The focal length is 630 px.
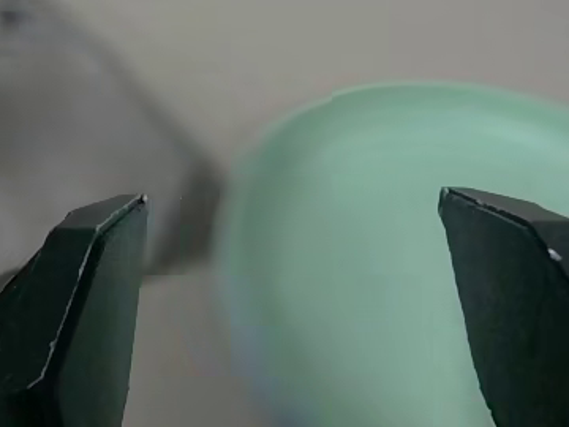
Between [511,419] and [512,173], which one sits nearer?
[511,419]

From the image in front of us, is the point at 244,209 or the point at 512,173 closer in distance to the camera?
the point at 244,209

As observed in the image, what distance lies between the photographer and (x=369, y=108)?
10.06 inches

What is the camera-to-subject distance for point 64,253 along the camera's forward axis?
0.075 meters

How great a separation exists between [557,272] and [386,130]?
0.181 meters

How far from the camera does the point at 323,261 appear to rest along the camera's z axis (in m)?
0.201

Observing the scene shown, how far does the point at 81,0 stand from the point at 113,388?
0.858ft

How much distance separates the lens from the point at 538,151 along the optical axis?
10.27 inches

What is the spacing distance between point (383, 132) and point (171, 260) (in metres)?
0.106

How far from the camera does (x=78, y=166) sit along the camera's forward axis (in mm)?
213

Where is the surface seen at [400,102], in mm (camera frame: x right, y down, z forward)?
(48, -47, 261)

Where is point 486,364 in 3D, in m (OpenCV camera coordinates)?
(0.028, 0.021, 0.092)

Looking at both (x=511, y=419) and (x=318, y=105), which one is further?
(x=318, y=105)

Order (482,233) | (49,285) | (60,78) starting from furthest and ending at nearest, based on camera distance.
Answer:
1. (60,78)
2. (482,233)
3. (49,285)

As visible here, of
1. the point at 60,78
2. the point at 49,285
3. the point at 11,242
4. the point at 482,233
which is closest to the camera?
the point at 49,285

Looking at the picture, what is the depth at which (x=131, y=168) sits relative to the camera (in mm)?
214

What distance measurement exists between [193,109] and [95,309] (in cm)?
18.0

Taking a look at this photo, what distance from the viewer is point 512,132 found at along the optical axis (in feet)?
0.870

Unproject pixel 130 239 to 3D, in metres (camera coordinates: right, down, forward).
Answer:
(-0.023, 0.004, 0.091)

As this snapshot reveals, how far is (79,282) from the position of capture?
0.071m

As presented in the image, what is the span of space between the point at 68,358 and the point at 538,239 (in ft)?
0.185

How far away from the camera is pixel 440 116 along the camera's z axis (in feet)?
0.863
